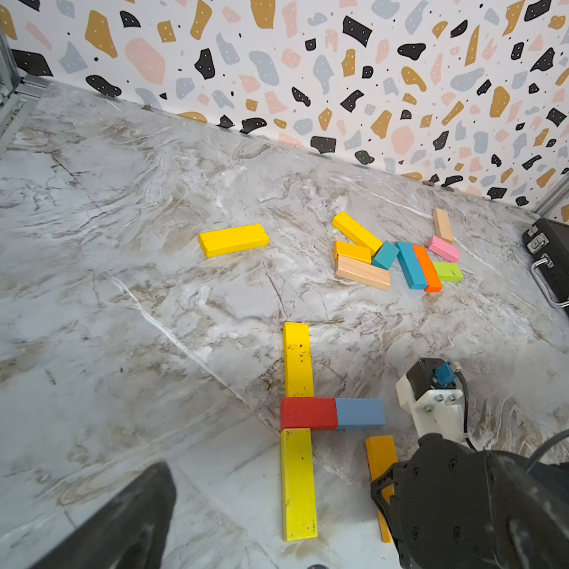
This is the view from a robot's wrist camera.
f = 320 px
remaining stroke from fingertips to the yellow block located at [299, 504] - 12 cm
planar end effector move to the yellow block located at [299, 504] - 3 cm to the left, then 20 cm down
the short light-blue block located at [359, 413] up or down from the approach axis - down
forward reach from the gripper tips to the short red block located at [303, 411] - 19 cm
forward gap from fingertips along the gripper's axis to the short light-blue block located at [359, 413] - 20 cm
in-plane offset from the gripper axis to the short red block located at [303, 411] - 3 cm to the left, then 17 cm down
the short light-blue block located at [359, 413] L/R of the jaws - right
